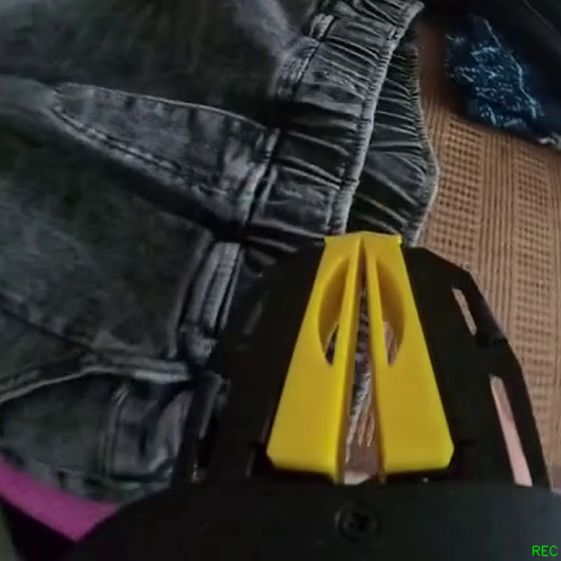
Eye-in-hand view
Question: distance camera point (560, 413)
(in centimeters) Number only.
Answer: 28.5

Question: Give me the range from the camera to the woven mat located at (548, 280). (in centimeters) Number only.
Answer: 32.6

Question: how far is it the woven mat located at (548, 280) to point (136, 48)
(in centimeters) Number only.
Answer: 54.9

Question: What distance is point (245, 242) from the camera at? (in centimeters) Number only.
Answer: 31.2

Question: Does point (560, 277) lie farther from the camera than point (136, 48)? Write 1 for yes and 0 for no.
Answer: 0

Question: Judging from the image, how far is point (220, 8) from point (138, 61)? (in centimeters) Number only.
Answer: 11.5

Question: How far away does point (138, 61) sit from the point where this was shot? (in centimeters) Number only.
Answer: 37.4

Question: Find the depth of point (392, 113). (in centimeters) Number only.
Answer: 34.1

